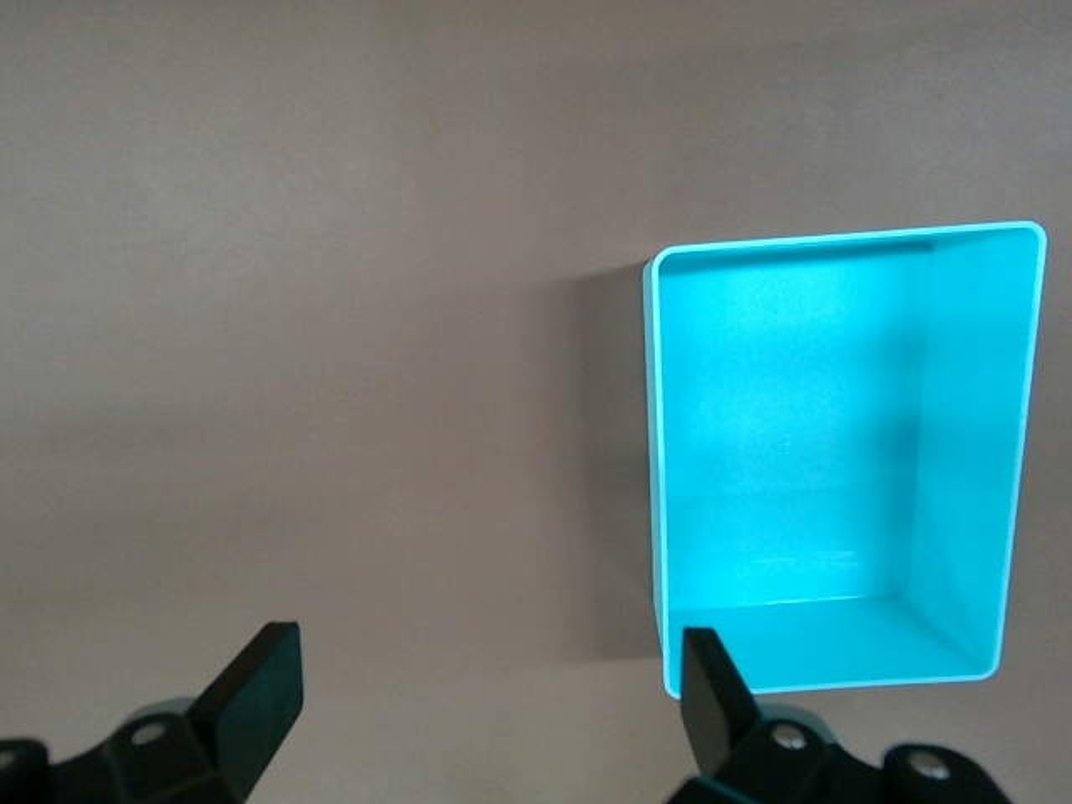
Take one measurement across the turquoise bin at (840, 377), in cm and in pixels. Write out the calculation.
True size: about 24.8 cm
Edges: (649, 465), (1023, 453)
Apparent size = sqrt((1023 - 649)^2 + (465 - 453)^2) = 374 px
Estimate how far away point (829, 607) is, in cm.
54.9
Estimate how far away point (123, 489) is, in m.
0.539
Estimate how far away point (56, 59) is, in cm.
46.4
